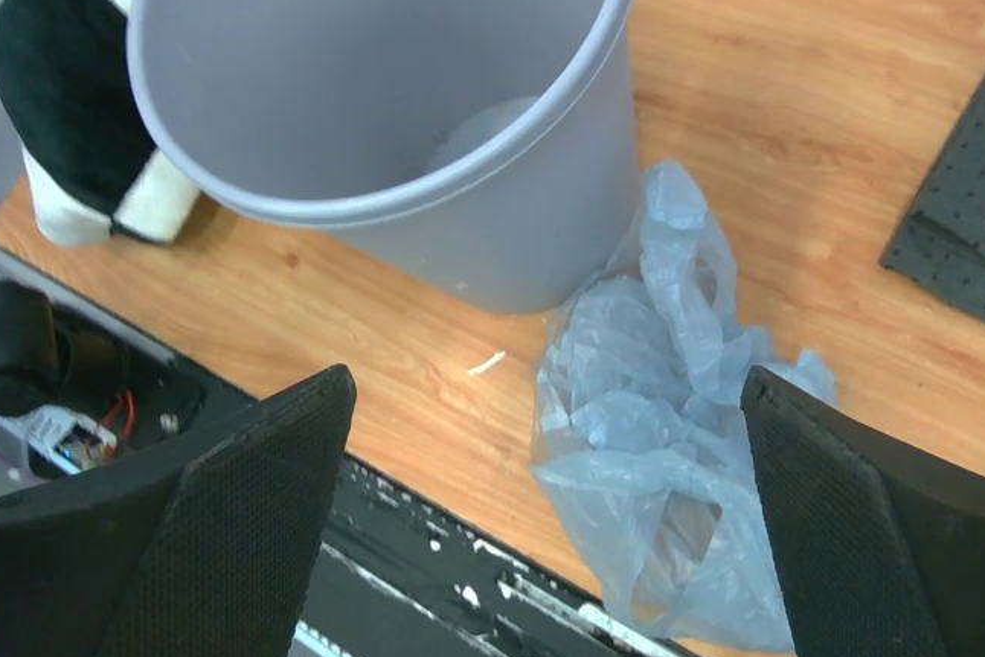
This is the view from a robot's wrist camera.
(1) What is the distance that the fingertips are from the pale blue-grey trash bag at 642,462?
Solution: 0.218 meters
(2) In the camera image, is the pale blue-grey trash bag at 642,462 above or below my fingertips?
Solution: below
